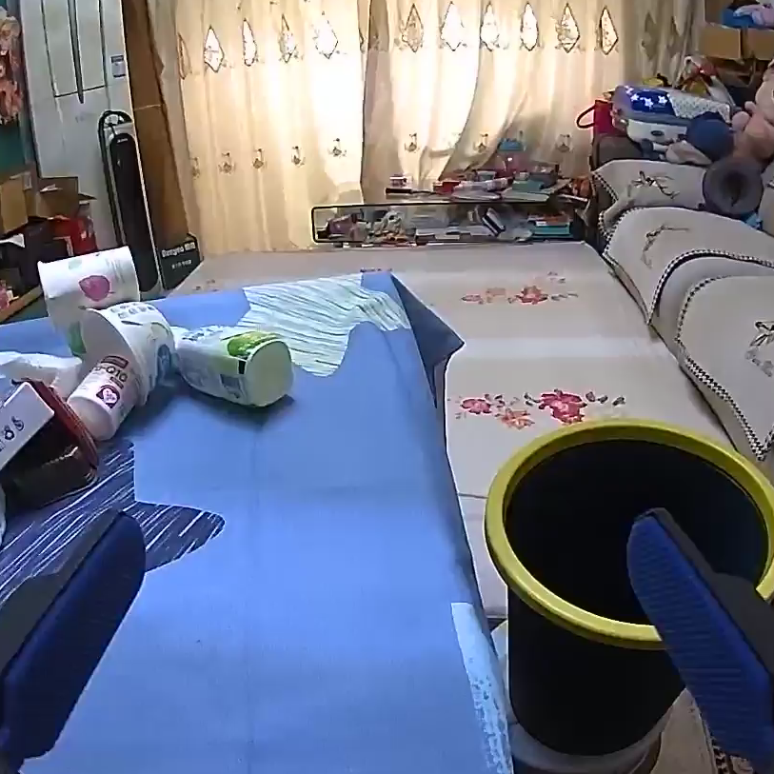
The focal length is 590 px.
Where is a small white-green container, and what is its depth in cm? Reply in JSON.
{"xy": [234, 364], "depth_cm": 43.4}
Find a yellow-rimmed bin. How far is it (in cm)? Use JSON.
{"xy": [593, 682], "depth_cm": 35.5}
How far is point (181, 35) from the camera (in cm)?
262.3
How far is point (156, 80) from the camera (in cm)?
271.1
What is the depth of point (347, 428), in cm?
43.8
